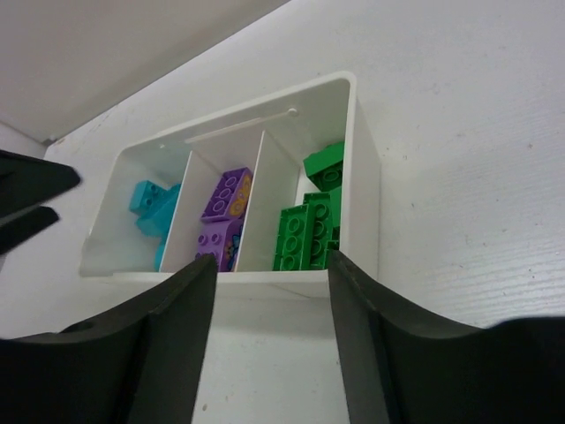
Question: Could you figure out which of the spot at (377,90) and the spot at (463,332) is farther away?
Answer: the spot at (377,90)

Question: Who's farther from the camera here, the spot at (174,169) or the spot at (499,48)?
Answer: the spot at (174,169)

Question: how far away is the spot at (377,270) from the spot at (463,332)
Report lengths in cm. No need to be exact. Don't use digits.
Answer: twenty centimetres

